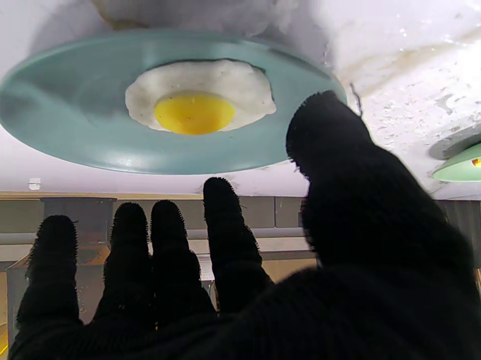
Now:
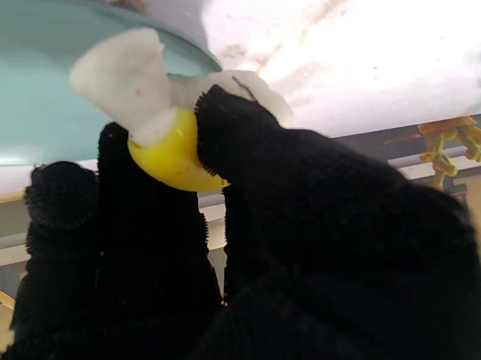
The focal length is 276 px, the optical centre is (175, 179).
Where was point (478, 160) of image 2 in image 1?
hidden
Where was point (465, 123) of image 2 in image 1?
hidden
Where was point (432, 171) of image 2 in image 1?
hidden
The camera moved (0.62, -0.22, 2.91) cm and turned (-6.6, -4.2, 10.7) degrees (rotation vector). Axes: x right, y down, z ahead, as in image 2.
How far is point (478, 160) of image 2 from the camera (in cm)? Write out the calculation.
In image 1: hidden, so can't triangulate
Depth by eye ≈ 52.3 cm
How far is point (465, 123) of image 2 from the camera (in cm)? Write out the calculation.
In image 1: hidden, so can't triangulate
Depth by eye ≈ 50.7 cm
